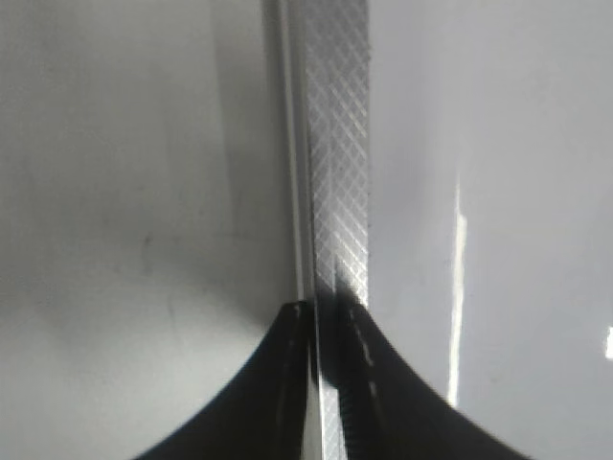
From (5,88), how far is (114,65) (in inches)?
0.79

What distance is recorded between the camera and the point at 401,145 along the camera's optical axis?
0.118 meters

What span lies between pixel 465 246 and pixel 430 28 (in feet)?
0.196

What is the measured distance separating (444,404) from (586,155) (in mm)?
96

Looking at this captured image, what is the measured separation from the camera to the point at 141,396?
4.67 inches

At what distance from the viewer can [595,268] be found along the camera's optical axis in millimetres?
151

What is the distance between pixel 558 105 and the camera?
128 mm

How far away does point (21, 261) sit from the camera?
103mm

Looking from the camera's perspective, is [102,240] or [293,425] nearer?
[293,425]

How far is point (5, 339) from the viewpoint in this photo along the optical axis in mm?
107

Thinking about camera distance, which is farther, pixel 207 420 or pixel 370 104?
pixel 370 104

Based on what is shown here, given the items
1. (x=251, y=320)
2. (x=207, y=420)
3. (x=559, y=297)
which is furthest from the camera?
(x=559, y=297)

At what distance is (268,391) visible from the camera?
0.258 ft

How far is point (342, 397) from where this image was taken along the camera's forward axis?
107mm

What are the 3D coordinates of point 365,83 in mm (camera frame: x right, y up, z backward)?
(13, 29, -107)

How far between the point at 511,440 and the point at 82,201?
0.160 metres

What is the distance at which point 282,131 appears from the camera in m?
0.110

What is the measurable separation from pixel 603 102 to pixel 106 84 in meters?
0.128

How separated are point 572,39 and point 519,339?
90mm

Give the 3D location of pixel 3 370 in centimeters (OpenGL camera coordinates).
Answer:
(-6.9, -3.6, -10.9)

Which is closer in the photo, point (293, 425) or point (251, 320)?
point (293, 425)

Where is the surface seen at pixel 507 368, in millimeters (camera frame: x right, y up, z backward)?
(65, -50, -154)

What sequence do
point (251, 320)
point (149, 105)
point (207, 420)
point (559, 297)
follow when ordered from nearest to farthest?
point (207, 420) → point (149, 105) → point (251, 320) → point (559, 297)
